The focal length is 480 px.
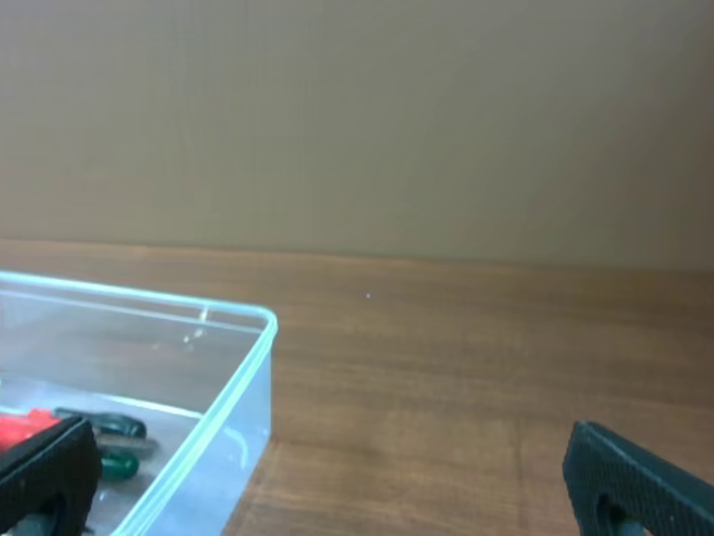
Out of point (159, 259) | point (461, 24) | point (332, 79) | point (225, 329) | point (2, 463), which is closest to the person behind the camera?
point (2, 463)

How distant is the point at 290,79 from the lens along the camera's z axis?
551 millimetres

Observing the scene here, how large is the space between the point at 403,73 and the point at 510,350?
1.033 ft

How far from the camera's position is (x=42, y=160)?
2.098ft

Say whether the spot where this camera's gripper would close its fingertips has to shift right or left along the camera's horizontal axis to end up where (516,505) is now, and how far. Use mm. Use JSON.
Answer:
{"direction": "right", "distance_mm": 104}

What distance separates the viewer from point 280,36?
532mm

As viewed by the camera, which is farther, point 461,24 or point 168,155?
point 168,155

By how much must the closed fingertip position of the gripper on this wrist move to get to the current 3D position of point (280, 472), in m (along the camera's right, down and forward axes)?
(-0.047, 0.104, 0.229)

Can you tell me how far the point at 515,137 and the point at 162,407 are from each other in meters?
0.46

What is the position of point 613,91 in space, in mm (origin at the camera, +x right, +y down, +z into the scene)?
(270, -186, 518)

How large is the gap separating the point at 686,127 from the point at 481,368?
0.35 m

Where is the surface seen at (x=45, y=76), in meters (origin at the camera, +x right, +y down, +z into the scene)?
(-0.395, -0.243, 0.586)

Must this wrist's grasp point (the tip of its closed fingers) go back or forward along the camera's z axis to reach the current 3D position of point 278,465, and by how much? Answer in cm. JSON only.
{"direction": "forward", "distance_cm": 23.4}

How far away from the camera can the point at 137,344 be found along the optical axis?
35.7 centimetres

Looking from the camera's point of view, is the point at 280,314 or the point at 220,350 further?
the point at 280,314

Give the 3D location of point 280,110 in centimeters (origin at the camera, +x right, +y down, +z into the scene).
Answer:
(-9.2, -18.7, 56.9)

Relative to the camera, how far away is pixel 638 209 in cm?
57.1

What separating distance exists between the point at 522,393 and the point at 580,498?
12.91 inches

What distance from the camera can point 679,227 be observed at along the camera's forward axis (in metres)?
0.58

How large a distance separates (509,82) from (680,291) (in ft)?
1.01

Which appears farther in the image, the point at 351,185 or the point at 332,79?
the point at 351,185

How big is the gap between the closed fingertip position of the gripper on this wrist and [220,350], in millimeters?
261

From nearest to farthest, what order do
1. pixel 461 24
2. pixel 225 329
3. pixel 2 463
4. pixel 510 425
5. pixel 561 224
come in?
pixel 2 463 → pixel 225 329 → pixel 510 425 → pixel 461 24 → pixel 561 224

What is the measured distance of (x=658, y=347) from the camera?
46.4 centimetres

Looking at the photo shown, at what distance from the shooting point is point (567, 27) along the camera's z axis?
496 mm

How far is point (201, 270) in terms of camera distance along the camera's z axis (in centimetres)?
60.5

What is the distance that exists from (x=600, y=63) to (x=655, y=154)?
0.12 meters
